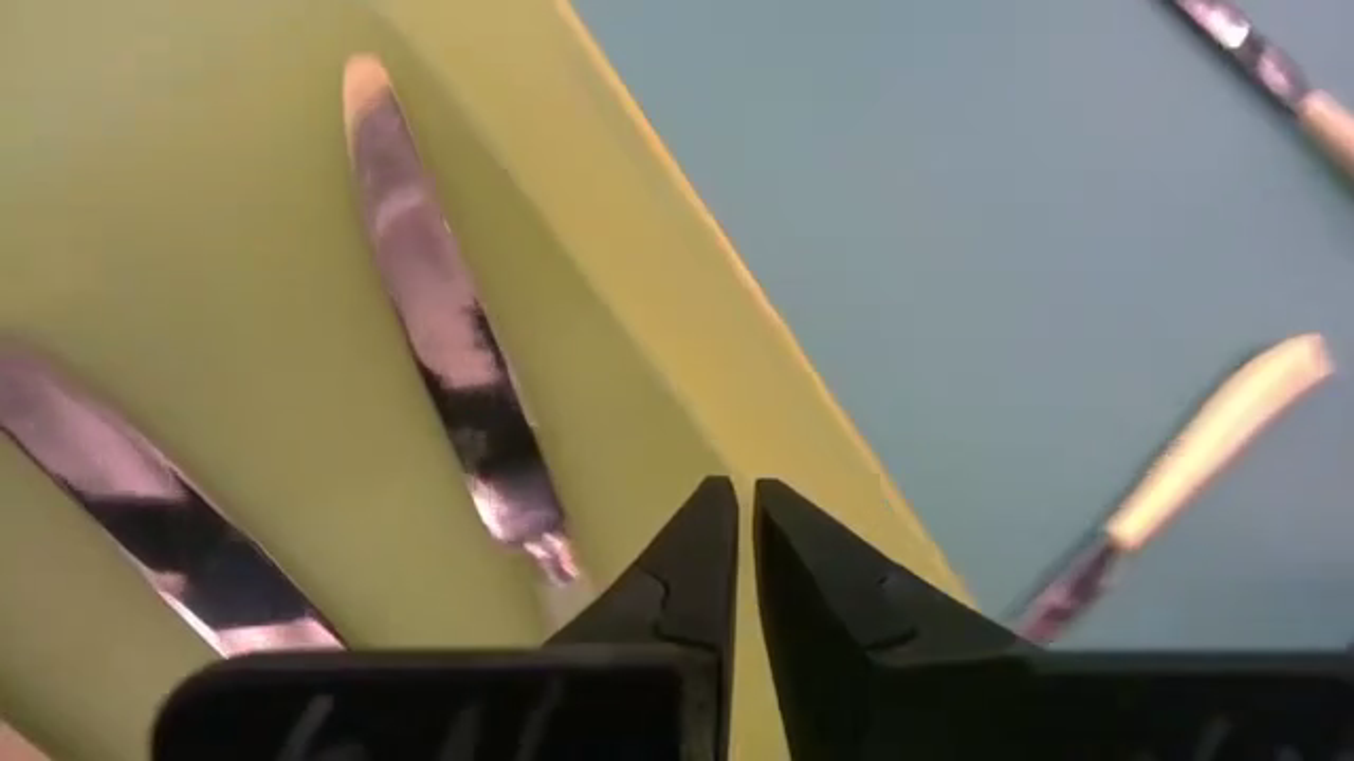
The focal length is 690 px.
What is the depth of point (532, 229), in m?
0.171
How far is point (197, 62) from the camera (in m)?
0.144
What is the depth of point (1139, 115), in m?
0.240
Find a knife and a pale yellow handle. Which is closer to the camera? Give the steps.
Knife: pixel (426, 273), depth ≈ 16.1 cm
Pale yellow handle: pixel (1291, 368), depth ≈ 25.3 cm
Compare the depths: 16.1 < 25.3
Closer: knife
